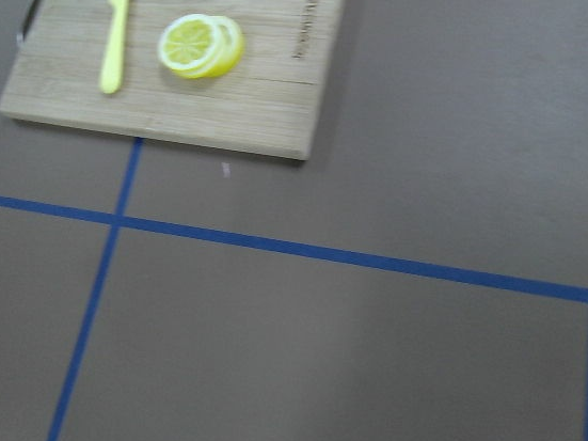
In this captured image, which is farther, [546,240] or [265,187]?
[265,187]

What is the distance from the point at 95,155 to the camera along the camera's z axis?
0.478m

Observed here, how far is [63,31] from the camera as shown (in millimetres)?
512

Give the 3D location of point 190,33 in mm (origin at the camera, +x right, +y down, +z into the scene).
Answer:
(-93, -168, 446)

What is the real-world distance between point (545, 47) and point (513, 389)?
0.269 metres

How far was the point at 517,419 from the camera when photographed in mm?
331

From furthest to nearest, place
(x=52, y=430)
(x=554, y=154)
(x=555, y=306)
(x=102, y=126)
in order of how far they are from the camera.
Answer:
(x=102, y=126)
(x=52, y=430)
(x=554, y=154)
(x=555, y=306)

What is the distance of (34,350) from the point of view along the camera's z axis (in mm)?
436

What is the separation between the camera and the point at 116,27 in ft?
1.604

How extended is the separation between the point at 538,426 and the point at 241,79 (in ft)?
1.169

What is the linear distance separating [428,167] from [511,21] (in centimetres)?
14.6

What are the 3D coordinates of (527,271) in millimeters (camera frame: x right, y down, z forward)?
(169, 37, 355)

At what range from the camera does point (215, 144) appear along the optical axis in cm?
44.0

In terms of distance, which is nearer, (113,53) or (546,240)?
(546,240)

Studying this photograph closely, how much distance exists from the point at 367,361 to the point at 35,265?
1.034 ft

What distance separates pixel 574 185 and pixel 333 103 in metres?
0.201

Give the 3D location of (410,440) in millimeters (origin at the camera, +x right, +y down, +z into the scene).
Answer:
(81, 154, 344)

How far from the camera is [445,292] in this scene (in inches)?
14.37

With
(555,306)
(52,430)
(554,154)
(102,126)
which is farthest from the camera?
(102,126)

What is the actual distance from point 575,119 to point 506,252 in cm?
11.9

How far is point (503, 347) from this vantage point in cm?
34.6

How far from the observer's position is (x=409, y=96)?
1.358 ft

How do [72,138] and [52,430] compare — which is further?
[72,138]
